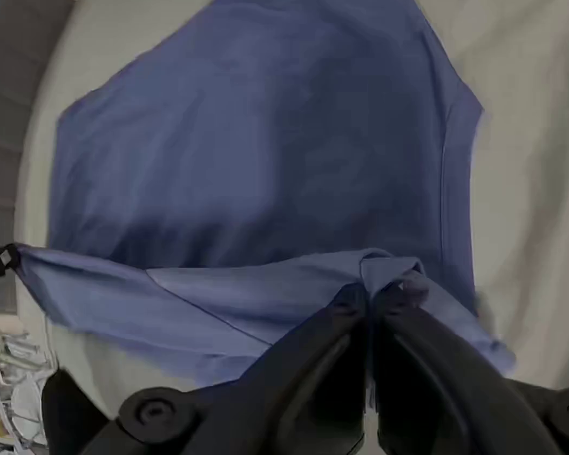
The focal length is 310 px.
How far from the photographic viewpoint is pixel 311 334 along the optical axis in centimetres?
8.2

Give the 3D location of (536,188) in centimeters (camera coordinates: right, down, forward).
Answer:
(13.9, -1.6, 13.0)

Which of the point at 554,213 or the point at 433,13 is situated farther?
the point at 433,13

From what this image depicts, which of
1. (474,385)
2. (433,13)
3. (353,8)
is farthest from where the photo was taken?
(353,8)

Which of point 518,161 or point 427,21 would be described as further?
point 427,21

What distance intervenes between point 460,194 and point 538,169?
0.05 meters

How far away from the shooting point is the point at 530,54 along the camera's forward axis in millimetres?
126

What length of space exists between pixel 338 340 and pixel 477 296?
0.12 m

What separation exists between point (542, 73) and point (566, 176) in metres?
0.07

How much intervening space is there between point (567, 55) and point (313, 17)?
19.6cm

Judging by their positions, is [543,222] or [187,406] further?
[543,222]

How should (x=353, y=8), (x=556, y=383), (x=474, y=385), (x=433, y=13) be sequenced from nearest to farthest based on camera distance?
1. (x=474, y=385)
2. (x=556, y=383)
3. (x=433, y=13)
4. (x=353, y=8)

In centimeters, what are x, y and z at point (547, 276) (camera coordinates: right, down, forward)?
(14.0, 3.6, 12.6)

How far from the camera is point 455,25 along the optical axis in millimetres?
152

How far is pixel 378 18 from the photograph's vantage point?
18.6 centimetres

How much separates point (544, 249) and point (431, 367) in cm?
12.7

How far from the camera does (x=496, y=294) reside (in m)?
0.14

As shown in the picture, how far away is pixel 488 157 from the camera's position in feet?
0.47

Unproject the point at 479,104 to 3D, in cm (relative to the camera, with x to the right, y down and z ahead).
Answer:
(11.6, -7.2, 14.7)

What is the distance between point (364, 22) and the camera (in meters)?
0.19

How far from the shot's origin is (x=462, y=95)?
0.15 m

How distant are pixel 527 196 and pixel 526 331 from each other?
0.261 feet

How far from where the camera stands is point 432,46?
162 mm
